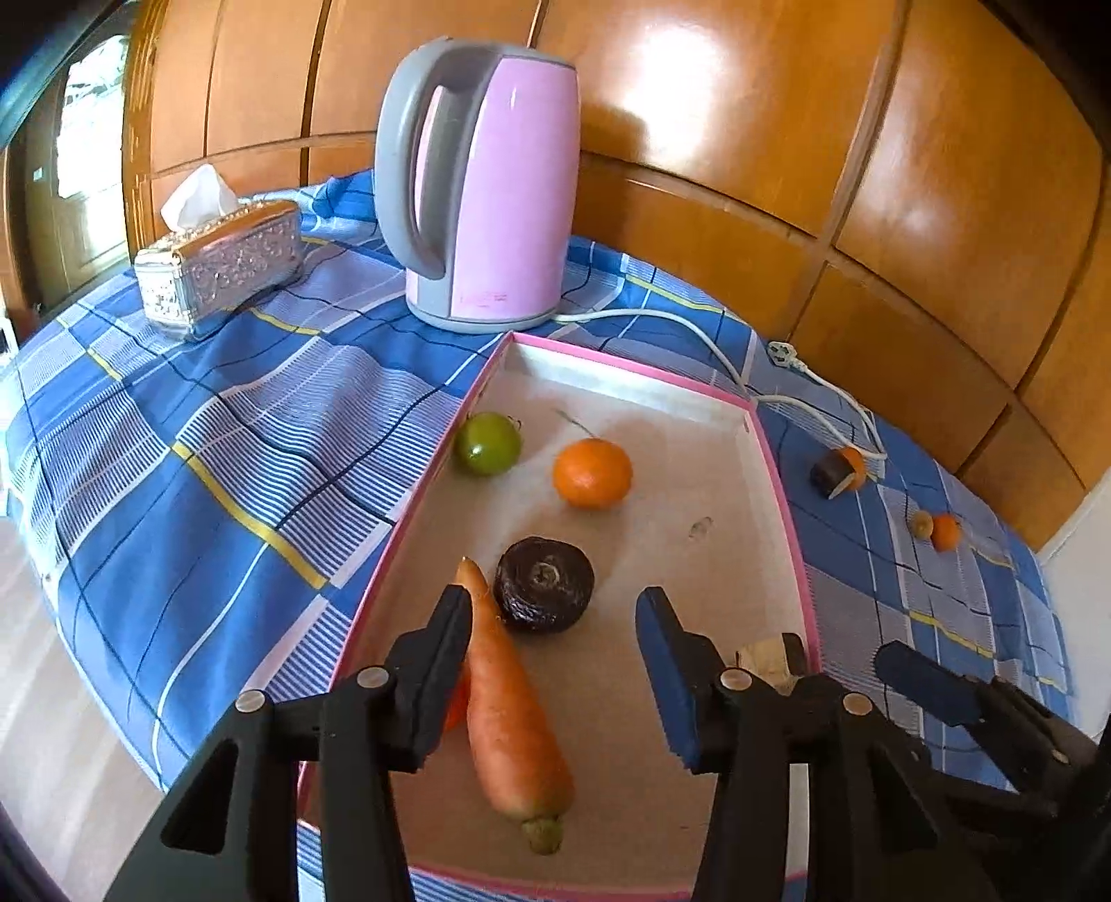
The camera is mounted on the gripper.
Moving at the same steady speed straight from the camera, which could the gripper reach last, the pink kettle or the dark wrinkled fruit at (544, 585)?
The pink kettle
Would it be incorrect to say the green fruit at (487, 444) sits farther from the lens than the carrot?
No
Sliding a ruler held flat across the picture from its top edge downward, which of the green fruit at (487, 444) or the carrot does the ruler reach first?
The green fruit
